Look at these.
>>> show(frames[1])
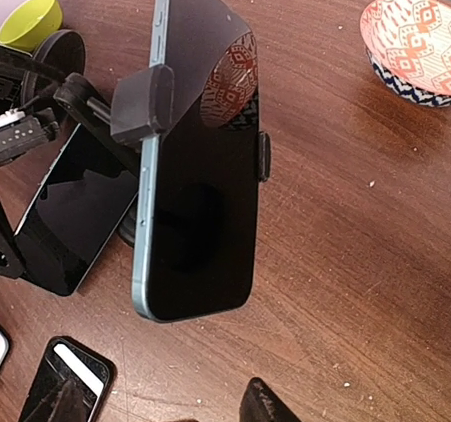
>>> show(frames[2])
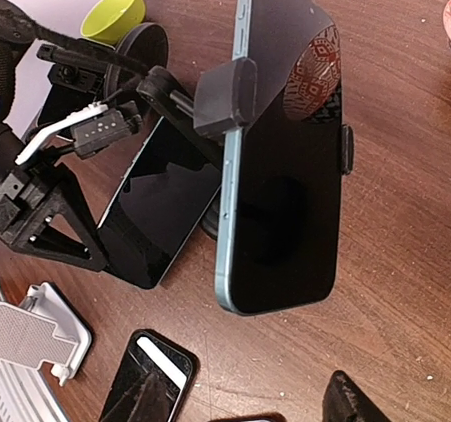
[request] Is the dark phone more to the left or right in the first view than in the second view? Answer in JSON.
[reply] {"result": "left"}
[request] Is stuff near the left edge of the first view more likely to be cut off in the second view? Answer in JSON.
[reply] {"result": "no"}
